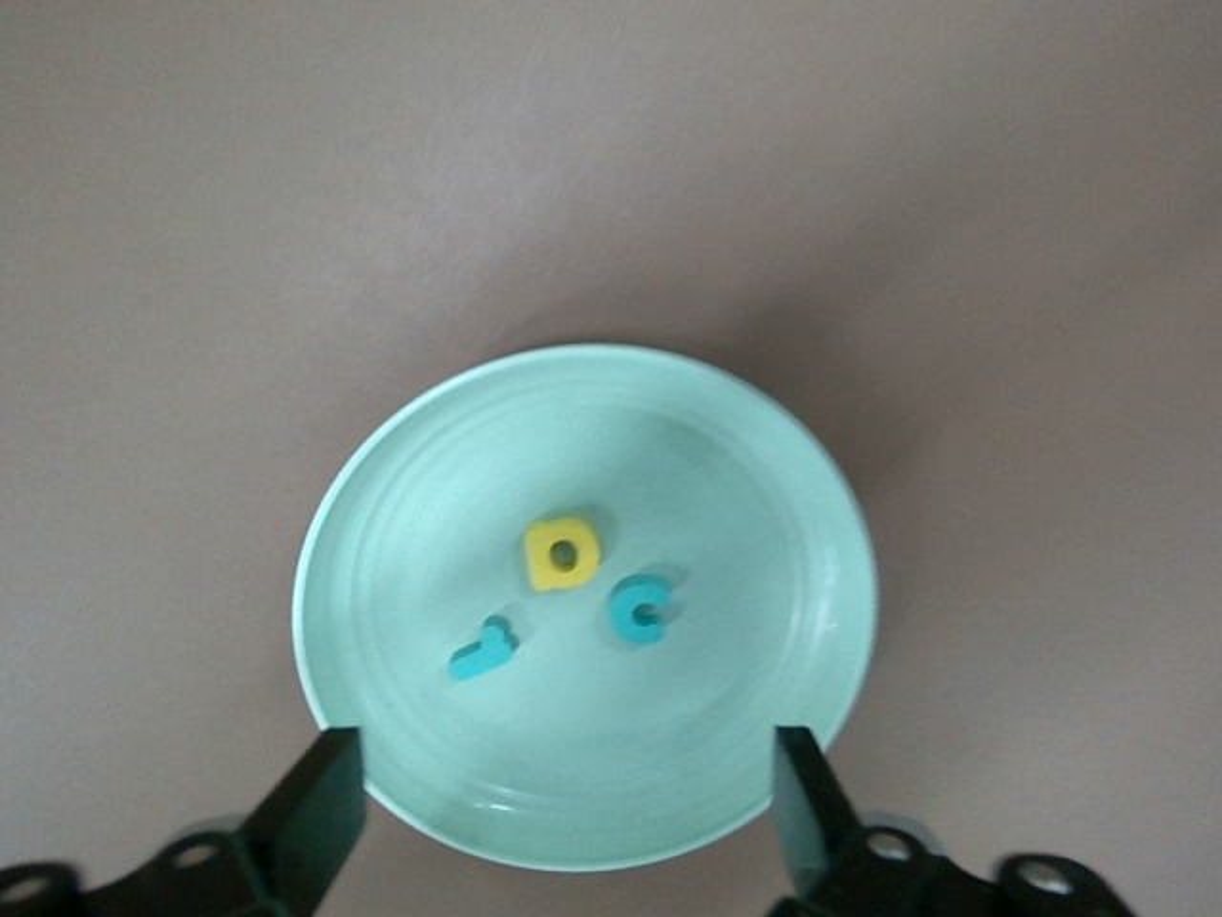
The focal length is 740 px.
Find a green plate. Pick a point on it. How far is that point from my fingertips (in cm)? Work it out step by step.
Where the fingertips would meet: at (570, 746), depth ≈ 16.4 cm
Green plate: at (600, 753), depth ≈ 28.5 cm
Ahead = object depth - fingertip depth = 28.5 - 16.4 = 12.1 cm
Right of the fingertips ≈ 0.4 cm
Down from the fingertips ≈ 4.9 cm
Distance = √(ahead² + right² + down²) = √(12.1² + 0.4² + 4.9²) = 13.1 cm
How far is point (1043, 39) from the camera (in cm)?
23.6
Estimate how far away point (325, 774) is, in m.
0.132
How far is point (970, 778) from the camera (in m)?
0.312
